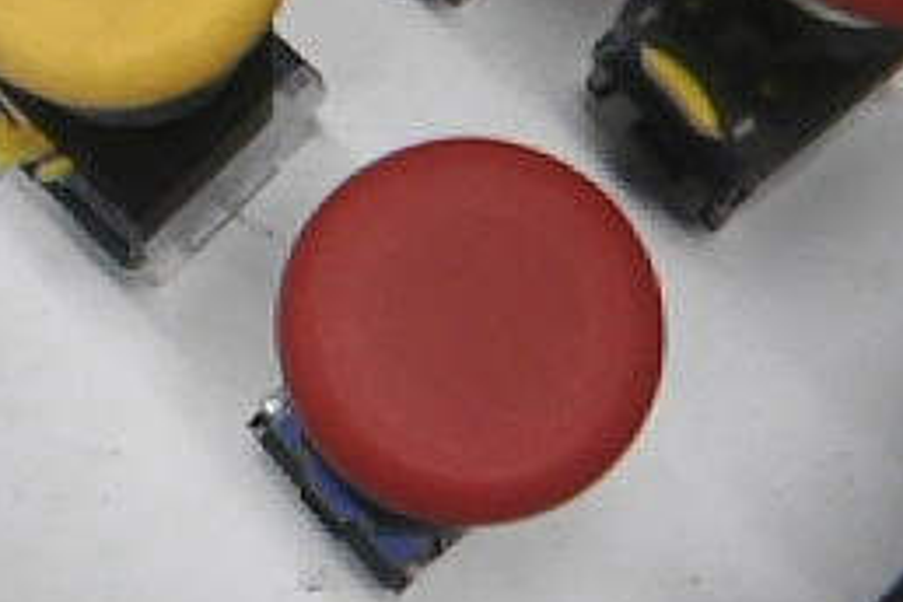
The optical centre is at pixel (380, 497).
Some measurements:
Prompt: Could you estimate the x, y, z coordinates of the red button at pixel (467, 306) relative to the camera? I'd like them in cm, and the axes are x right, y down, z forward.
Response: (0.8, -1.9, 16.8)

